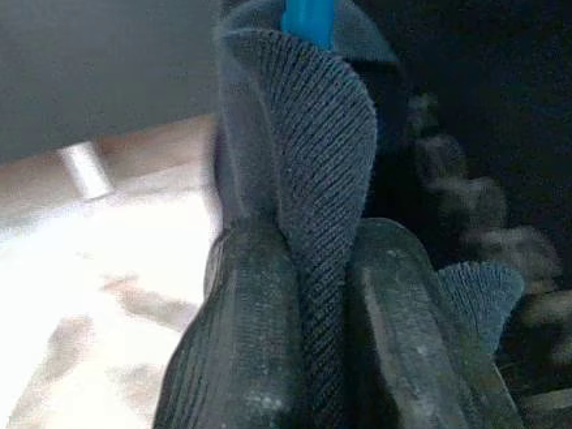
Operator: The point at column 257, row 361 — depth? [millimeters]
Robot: 57
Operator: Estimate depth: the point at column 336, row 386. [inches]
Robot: 2.7
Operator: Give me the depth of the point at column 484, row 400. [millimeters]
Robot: 56
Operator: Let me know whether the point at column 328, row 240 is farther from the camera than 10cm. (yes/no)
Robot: No.
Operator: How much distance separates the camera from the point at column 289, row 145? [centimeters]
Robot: 7.2
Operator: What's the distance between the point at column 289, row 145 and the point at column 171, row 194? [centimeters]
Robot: 96.4
